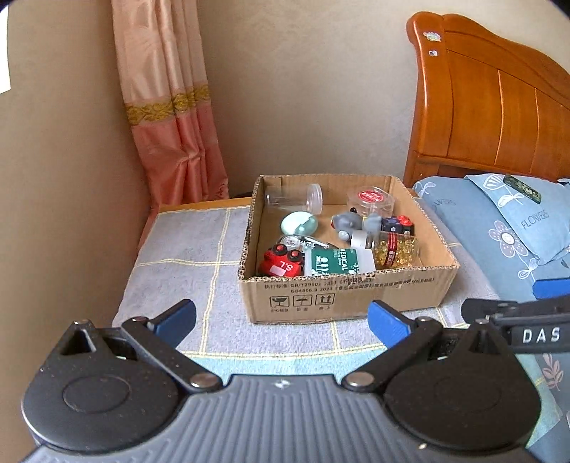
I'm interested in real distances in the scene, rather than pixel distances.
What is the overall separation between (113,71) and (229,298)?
656 mm

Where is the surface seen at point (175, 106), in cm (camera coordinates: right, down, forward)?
(-26.8, -33.7, 57.2)

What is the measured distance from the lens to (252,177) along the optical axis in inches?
41.86

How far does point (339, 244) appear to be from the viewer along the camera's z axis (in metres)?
0.392

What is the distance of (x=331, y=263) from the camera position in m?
0.303

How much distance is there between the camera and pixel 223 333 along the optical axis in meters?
0.298

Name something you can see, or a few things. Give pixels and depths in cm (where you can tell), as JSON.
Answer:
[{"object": "red toy", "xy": [281, 262], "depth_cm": 32.4}, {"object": "checked cloth", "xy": [185, 249], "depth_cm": 40.8}, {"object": "red-lidded clear tub", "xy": [371, 199]}, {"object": "mint oval case", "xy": [298, 223], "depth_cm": 39.8}, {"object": "open cardboard box", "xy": [342, 296], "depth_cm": 27.5}, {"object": "clear jar", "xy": [294, 198]}]

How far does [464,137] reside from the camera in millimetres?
716

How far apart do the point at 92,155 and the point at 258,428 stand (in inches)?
26.33

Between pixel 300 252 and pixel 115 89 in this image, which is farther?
pixel 115 89

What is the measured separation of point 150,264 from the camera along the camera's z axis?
381mm

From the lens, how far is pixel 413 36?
614mm

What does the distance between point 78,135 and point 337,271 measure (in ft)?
1.956

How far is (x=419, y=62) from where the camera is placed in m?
0.640

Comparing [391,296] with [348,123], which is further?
[348,123]

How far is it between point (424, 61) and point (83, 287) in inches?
45.11

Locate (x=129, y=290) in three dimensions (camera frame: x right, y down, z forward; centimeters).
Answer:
(-22.3, 7.4, 34.0)

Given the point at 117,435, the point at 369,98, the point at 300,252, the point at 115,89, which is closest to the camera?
the point at 117,435
